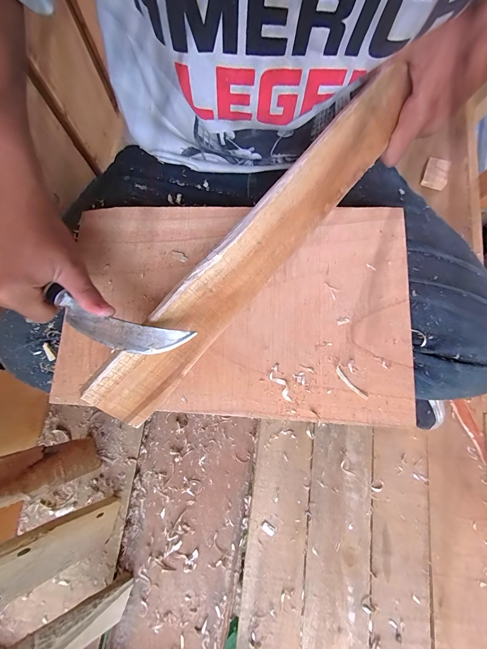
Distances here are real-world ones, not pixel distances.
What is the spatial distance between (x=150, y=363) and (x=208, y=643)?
435mm

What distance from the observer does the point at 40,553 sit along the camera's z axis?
318 millimetres

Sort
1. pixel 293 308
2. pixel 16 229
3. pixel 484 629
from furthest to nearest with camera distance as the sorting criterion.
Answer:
pixel 484 629 > pixel 293 308 > pixel 16 229

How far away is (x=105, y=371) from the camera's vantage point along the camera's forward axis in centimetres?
23.0

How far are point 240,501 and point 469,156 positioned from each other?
749 millimetres

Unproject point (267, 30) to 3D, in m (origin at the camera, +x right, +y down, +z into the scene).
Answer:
(0.017, -0.207, 0.210)

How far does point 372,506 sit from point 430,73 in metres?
0.526

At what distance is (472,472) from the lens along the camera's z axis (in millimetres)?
455

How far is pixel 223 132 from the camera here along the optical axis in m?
0.289

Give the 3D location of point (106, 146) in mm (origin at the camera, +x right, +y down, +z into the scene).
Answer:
(-263, -342, 572)

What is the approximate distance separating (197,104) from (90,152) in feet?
1.221

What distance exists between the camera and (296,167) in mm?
250

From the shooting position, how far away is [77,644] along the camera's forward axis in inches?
13.66

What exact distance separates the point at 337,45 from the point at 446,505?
578 millimetres

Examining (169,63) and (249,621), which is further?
(249,621)

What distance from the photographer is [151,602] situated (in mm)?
418

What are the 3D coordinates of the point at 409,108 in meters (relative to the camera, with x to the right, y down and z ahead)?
(0.151, -0.197, 0.271)

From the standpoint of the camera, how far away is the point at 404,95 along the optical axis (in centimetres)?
27.5

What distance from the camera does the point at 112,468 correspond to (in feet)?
1.484

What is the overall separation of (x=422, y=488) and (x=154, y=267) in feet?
1.637

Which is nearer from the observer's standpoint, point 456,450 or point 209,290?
point 209,290

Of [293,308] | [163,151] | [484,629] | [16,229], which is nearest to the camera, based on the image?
[16,229]
